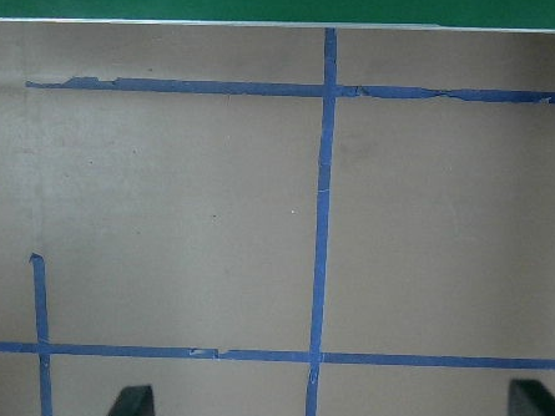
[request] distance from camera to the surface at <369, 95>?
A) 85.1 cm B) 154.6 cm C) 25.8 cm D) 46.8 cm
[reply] D)
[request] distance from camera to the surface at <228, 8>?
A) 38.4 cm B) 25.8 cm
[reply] A)
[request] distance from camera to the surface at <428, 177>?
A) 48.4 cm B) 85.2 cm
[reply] A)
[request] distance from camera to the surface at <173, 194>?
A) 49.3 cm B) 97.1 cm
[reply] A)
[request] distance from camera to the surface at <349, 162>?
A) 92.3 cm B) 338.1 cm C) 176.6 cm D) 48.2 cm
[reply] D)
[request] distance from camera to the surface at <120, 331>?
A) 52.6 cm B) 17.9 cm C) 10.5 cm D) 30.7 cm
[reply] A)
